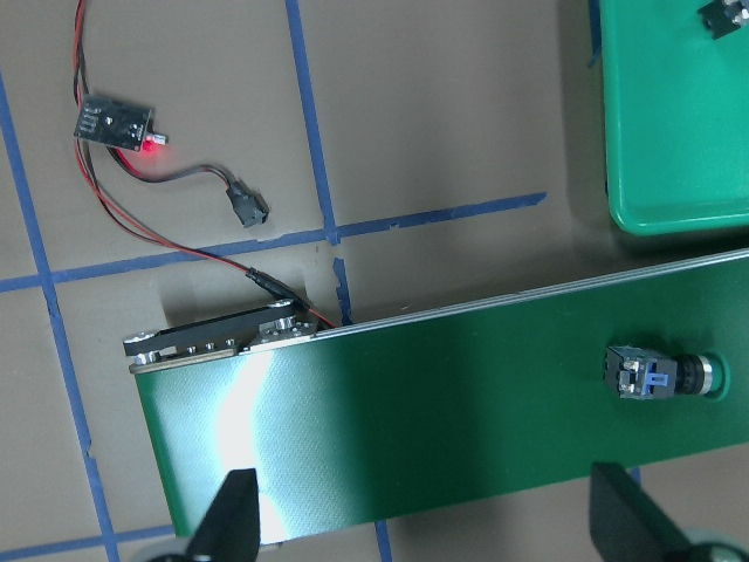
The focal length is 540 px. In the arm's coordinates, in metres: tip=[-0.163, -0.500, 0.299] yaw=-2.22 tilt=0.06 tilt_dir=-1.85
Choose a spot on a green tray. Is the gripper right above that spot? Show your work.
Green tray: at (674, 82)
Going straight down, the gripper lands at: (377, 333)
Gap right in the image ≈ 0.258 m
Gap up in the image ≈ 0.194 m
Image right, in the arm's axes = (cos(yaw), sin(yaw)) = (cos(-2.22), sin(-2.22)) = (-0.605, -0.797)
Image up, in the arm's axes = (-sin(yaw), cos(yaw)) = (0.797, -0.605)
Move = gap right · image right + gap up · image up = 0.258 · (-0.605, -0.797) + 0.194 · (0.797, -0.605) = (-0.001, -0.323) m
New position = tip + move = (-0.163, -0.500) + (-0.001, -0.323) = (-0.164, -0.823) m
Distance to move = √((-0.001)² + (-0.323)²) = 0.323 m
Lined up (within 0.02 m)? 0.323 ≥ 0.02, so no
